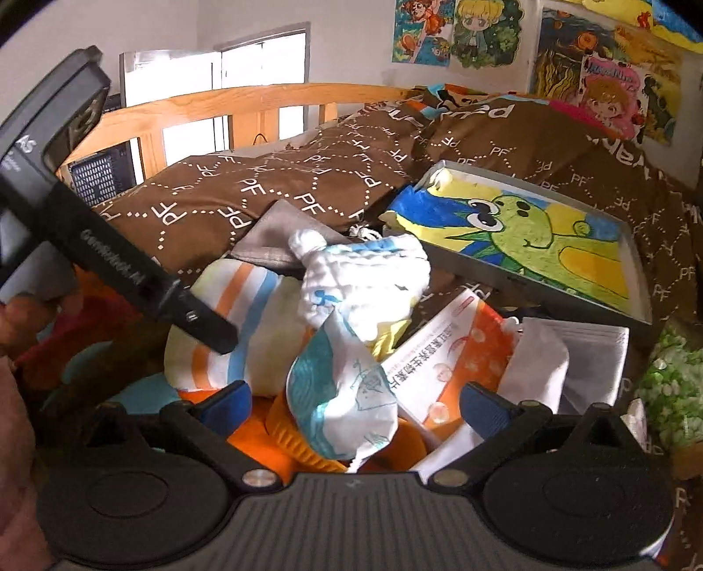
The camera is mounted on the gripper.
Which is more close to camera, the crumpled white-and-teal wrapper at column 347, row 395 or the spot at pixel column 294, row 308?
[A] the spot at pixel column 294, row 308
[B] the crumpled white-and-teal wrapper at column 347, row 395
[B] the crumpled white-and-teal wrapper at column 347, row 395
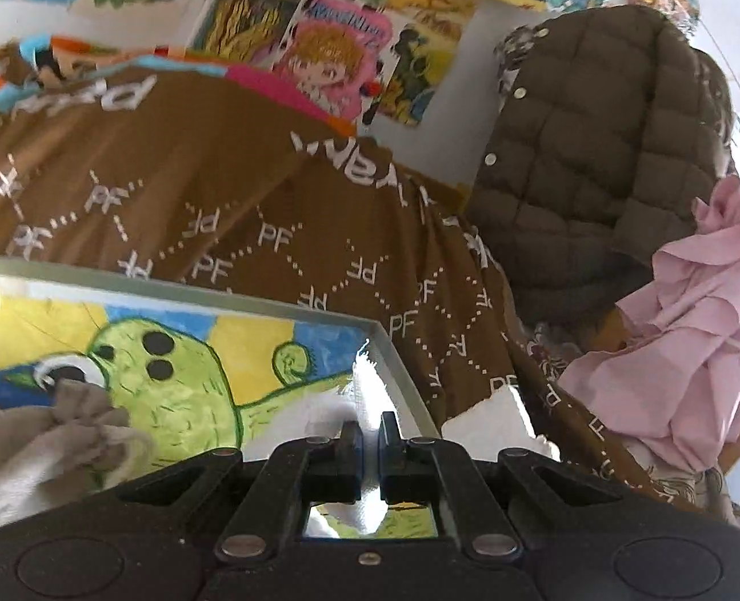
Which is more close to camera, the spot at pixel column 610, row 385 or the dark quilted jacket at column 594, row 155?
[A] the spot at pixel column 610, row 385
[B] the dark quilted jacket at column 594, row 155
[A] the spot at pixel column 610, row 385
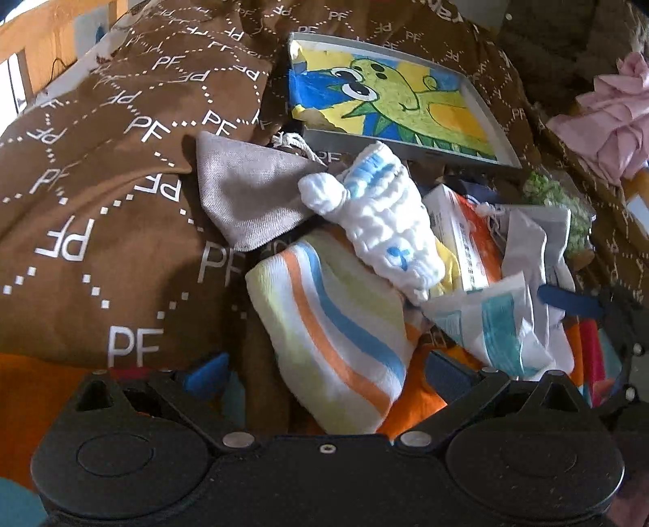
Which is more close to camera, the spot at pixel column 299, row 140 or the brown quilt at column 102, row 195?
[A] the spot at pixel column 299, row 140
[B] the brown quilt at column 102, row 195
[B] the brown quilt at column 102, row 195
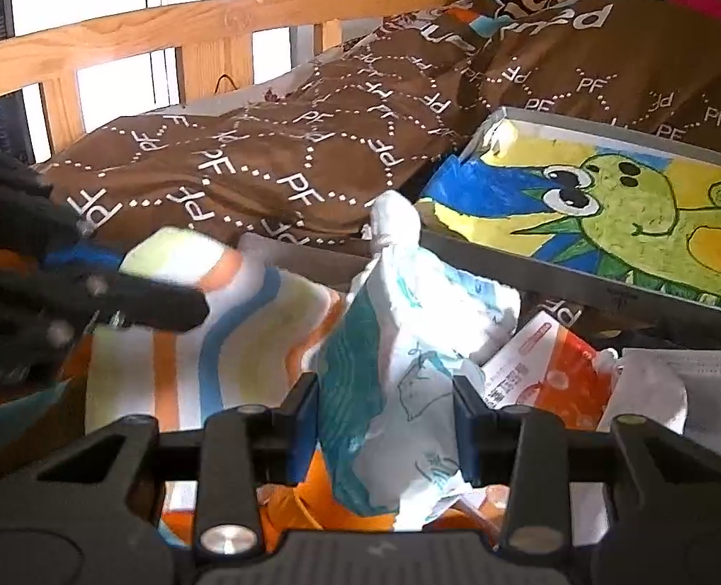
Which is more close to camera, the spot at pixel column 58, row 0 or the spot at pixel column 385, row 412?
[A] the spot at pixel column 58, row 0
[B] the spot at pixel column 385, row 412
[B] the spot at pixel column 385, row 412
